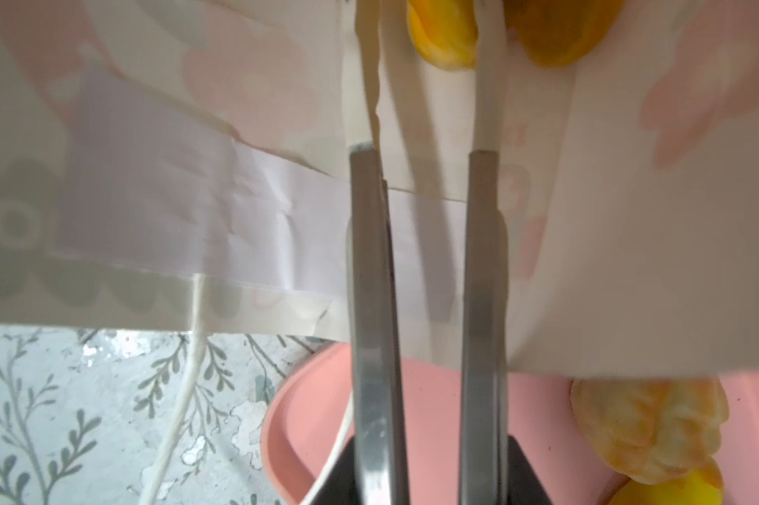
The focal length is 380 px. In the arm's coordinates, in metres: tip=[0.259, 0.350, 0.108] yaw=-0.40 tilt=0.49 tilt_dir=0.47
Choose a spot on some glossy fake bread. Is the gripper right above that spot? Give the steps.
Glossy fake bread: pixel (438, 0)
Where the gripper would land: (429, 457)
Error right in the image ≈ 0.018 m
Error up in the image ≈ 0.122 m
Image right, in the arm's axes = (cos(yaw), sin(yaw)) = (cos(-0.40), sin(-0.40)) = (0.921, -0.389)
Image up, in the arm's axes = (-sin(yaw), cos(yaw)) = (0.389, 0.921)
Move = error right · image right + error up · image up = 0.018 · (0.921, -0.389) + 0.122 · (0.389, 0.921) = (0.064, 0.105) m
New position = tip + move = (0.259, 0.350) + (0.064, 0.105) = (0.323, 0.455) m
Distance to move = √(0.064² + 0.105²) = 0.123 m
Lined up (within 0.02 m)? 0.123 ≥ 0.02, so no
